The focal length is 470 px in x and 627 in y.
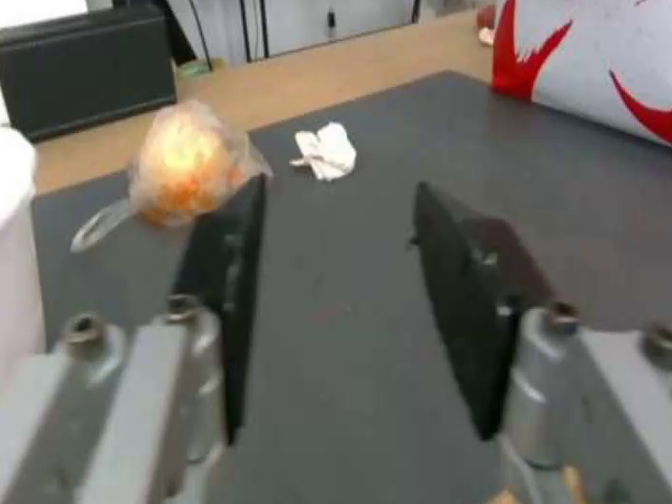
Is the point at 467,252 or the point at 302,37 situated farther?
the point at 302,37

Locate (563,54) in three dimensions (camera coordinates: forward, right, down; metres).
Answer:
(0.436, 0.210, -0.137)

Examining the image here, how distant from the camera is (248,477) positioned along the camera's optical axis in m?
0.203

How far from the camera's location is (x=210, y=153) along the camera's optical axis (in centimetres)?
35.3

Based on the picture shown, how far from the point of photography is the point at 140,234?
0.351m

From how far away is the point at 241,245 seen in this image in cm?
10.0

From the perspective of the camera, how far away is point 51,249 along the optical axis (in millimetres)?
344

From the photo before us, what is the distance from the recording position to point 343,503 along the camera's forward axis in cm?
19.4

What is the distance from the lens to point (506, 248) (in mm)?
105

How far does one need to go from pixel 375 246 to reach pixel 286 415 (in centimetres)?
12.8

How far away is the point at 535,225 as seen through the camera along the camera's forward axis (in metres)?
0.334

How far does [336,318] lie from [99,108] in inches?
17.41

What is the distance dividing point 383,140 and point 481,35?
366 mm

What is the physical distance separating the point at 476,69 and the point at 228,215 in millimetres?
579

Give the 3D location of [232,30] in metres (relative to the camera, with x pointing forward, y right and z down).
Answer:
(3.047, -0.703, -1.132)

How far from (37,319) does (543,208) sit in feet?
1.085

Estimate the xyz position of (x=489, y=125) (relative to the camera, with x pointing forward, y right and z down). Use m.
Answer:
(0.468, 0.152, -0.095)

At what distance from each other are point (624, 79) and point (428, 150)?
164mm

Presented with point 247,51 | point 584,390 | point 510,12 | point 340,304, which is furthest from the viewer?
point 247,51

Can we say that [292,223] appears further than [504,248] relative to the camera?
Yes

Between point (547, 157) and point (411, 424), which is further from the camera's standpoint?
point (547, 157)

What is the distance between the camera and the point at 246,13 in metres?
2.854

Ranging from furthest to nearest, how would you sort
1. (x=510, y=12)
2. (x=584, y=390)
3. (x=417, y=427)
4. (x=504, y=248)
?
(x=510, y=12) → (x=417, y=427) → (x=504, y=248) → (x=584, y=390)
